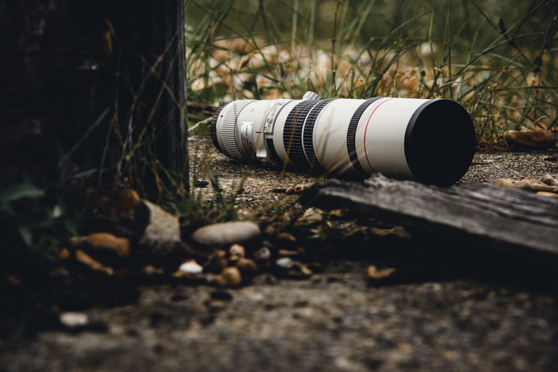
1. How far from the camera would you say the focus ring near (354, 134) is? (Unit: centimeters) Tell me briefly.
Seen from the camera, the focus ring near (354, 134) lies at a depth of 95.6cm.
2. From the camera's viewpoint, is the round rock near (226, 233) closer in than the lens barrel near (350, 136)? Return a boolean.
True
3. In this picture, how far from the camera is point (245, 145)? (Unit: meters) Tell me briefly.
Point (245, 145) sits 1.075m from the camera.
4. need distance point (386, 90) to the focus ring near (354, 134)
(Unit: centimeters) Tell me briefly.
A string stretched from point (386, 90) to the focus ring near (354, 134) would measure 33.1cm.
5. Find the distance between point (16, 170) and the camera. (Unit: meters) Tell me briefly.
Point (16, 170) appears at a camera distance of 0.747m.
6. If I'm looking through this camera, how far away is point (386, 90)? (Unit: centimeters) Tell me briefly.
In this image, the depth of point (386, 90) is roughly 126.7cm.
